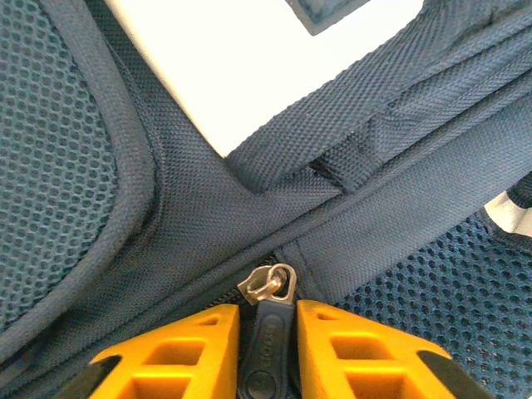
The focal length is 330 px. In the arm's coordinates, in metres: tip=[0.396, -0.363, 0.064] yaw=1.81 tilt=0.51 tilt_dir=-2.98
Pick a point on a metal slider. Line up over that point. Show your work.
Metal slider: pixel (268, 282)
Spot straight below the gripper: (265, 315)
Offset right in the picture ≈ 0.000 m
Offset up in the picture ≈ 0.011 m
Picture right, in the arm's axes = (cos(yaw), sin(yaw)) = (cos(1.81), sin(1.81)) = (-0.237, 0.972)
Picture up, in the arm's axes = (-sin(yaw), cos(yaw)) = (-0.972, -0.237)
Move = offset right × picture right + offset up × picture up = 0.000 × (-0.237, 0.972) + 0.011 × (-0.972, -0.237) = (-0.011, -0.003) m
Goal = tip + move = (0.396, -0.363) + (-0.011, -0.003) = (0.385, -0.366) m
Length of the move = √((-0.011)² + (-0.003)²) = 0.011 m
Lined up already (within 0.02 m)? 0.011 < 0.02, so yes
